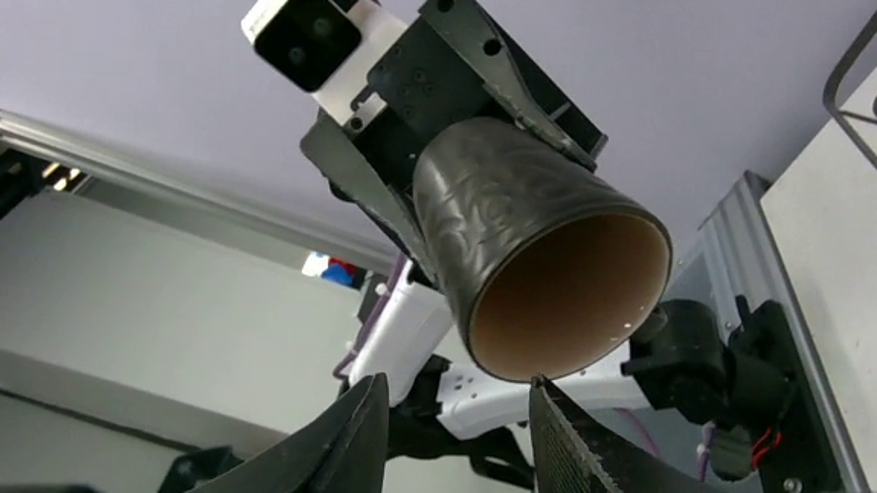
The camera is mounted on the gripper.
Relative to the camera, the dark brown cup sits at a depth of 20.2 centimeters.
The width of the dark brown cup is 8.8 centimeters.
